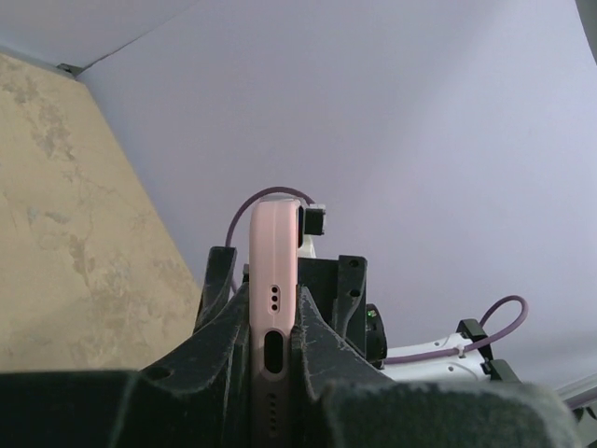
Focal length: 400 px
pixel (134, 37) or pixel (90, 332) nearer to camera
A. pixel (134, 37) B. pixel (90, 332)
-> B
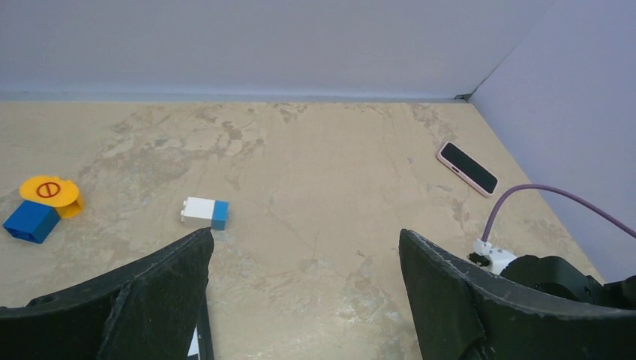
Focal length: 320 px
pixel (296, 82) or pixel (532, 299) nearer to camera
A. pixel (296, 82) B. pixel (532, 299)
-> B
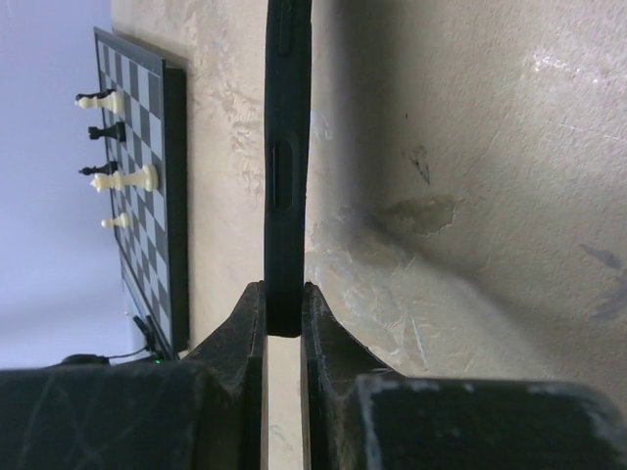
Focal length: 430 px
pixel (129, 274) or pixel (595, 130) nearer to camera
A. pixel (595, 130) B. pixel (129, 274)
-> A
